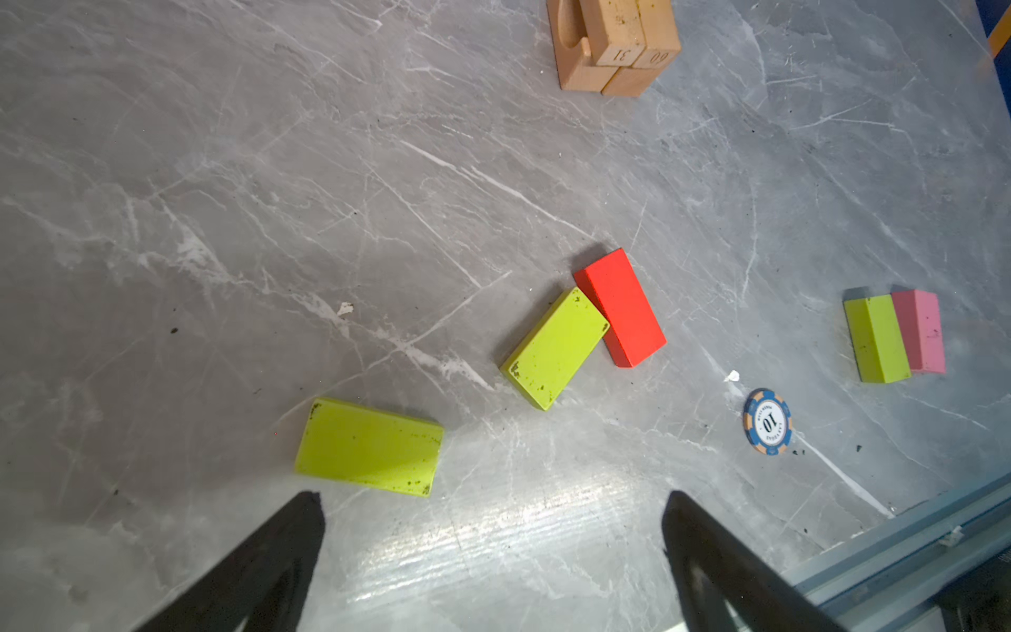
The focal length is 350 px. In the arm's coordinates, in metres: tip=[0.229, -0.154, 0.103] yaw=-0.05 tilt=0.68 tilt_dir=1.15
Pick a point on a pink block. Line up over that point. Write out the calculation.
Pink block: at (914, 327)
Where the gripper would land: (443, 452)
Gap right in the image ≈ 0.374 m
Gap up in the image ≈ 0.066 m
Image right, in the arm's axes = (cos(yaw), sin(yaw)) = (cos(-0.05), sin(-0.05)) = (0.999, -0.050)
Image up, in the arm's axes = (-sin(yaw), cos(yaw)) = (0.050, 0.999)
Move = gap right × image right + gap up × image up = 0.374 × (0.999, -0.050) + 0.066 × (0.050, 0.999) = (0.377, 0.047) m
Target = tip + move = (0.229, -0.154) + (0.377, 0.047) = (0.606, -0.107) m
Distance to move = √(0.377² + 0.047²) = 0.380 m
Already lined up (within 0.02 m)? 0.380 ≥ 0.02, so no
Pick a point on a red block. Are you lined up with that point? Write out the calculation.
Red block: at (608, 282)
Where the gripper would land: (443, 452)
Gap right in the image ≈ 0.095 m
Gap up in the image ≈ 0.083 m
Image right, in the arm's axes = (cos(yaw), sin(yaw)) = (cos(-0.05), sin(-0.05)) = (0.999, -0.050)
Image up, in the arm's axes = (-sin(yaw), cos(yaw)) = (0.050, 0.999)
Move = gap right × image right + gap up × image up = 0.095 × (0.999, -0.050) + 0.083 × (0.050, 0.999) = (0.099, 0.078) m
Target = tip + move = (0.229, -0.154) + (0.099, 0.078) = (0.328, -0.076) m
Distance to move = √(0.099² + 0.078²) = 0.126 m
Lined up (within 0.02 m)? 0.126 ≥ 0.02, so no
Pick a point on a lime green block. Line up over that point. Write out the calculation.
Lime green block: at (363, 446)
Where the gripper would land: (443, 452)
Gap right in the image ≈ -0.036 m
Gap up in the image ≈ 0.005 m
Image right, in the arm's axes = (cos(yaw), sin(yaw)) = (cos(-0.05), sin(-0.05)) = (0.999, -0.050)
Image up, in the arm's axes = (-sin(yaw), cos(yaw)) = (0.050, 0.999)
Move = gap right × image right + gap up × image up = -0.036 × (0.999, -0.050) + 0.005 × (0.050, 0.999) = (-0.036, 0.007) m
Target = tip + move = (0.229, -0.154) + (-0.036, 0.007) = (0.193, -0.147) m
Distance to move = √((-0.036)² + 0.007²) = 0.037 m
Already lined up (within 0.02 m)? 0.037 ≥ 0.02, so no
